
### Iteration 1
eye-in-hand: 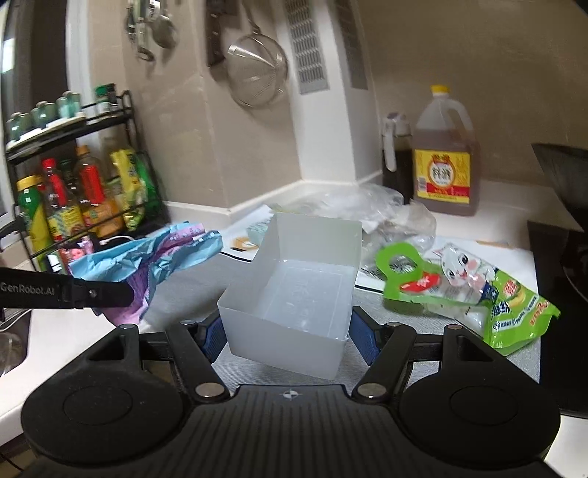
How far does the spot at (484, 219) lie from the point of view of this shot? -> It's roughly 17.8 in from the lens.

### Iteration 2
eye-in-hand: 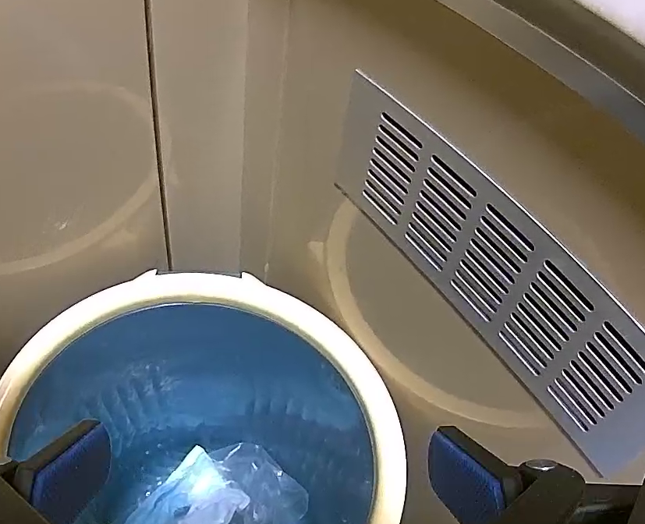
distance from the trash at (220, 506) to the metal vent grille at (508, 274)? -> 15.5 in

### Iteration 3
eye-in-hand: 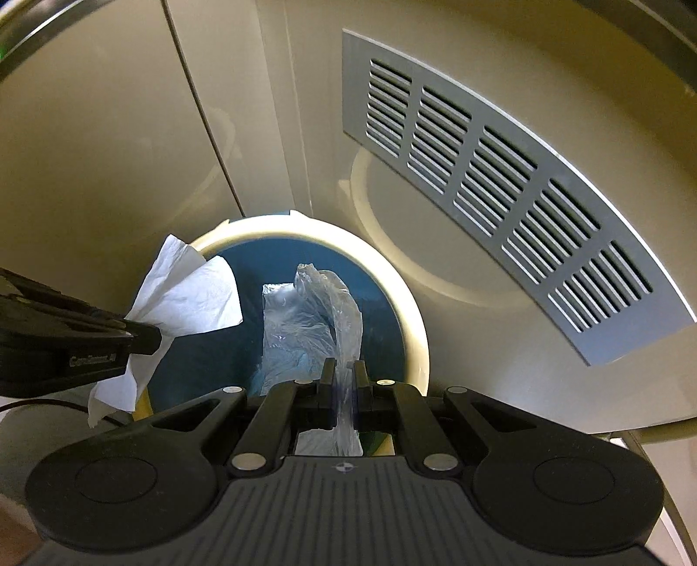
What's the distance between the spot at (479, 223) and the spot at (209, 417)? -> Somewhere around 6.6 in.
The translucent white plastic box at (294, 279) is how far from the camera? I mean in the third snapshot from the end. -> Its depth is about 7.0 in.
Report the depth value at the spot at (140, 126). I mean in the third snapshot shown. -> The depth is 8.0 in.
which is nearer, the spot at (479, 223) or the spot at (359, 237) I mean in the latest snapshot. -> Should be the spot at (479, 223).
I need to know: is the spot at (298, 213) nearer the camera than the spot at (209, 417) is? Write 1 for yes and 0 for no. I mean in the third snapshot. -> 0
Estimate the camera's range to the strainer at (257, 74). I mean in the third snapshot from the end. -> Its depth is about 18.6 in.
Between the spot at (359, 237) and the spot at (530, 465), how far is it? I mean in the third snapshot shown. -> Somewhere around 11.8 in.
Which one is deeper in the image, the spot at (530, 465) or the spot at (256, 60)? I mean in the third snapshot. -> The spot at (256, 60), it's more distant.
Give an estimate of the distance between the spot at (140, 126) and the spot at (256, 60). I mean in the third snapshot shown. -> Roughly 4.6 in in a straight line.
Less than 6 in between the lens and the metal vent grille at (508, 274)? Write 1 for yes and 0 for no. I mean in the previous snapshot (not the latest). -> 0
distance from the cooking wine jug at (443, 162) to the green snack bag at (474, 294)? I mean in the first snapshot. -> 13.7 in
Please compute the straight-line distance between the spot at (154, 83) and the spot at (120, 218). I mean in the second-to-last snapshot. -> 4.4 in or so.
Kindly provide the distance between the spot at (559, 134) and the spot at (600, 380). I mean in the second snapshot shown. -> Estimated: 4.2 in.
